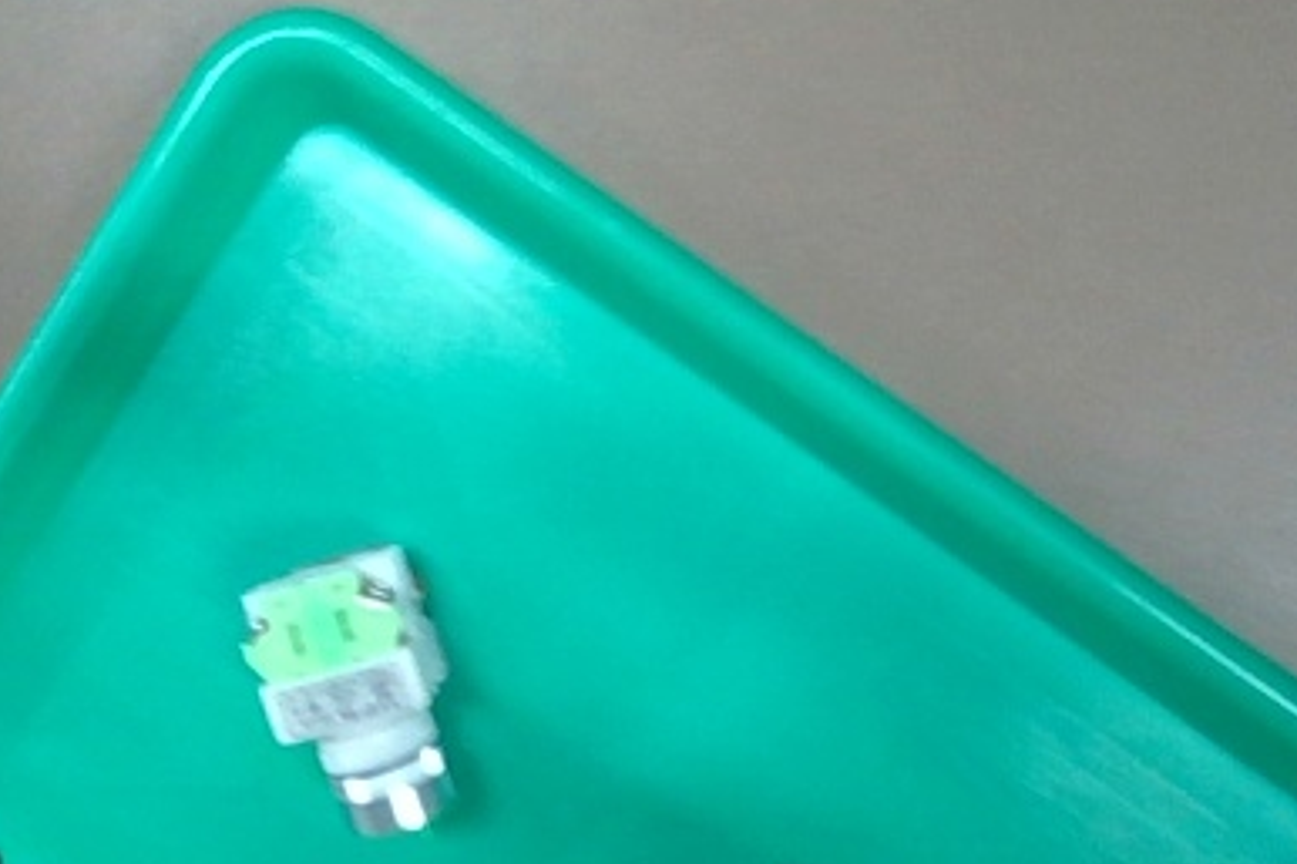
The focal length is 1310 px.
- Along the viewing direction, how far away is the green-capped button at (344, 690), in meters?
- It's about 0.291 meters away.
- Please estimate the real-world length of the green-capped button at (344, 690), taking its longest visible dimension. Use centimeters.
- It comes to about 6.3 centimeters.
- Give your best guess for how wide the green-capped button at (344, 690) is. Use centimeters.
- It's about 4.1 centimeters across.
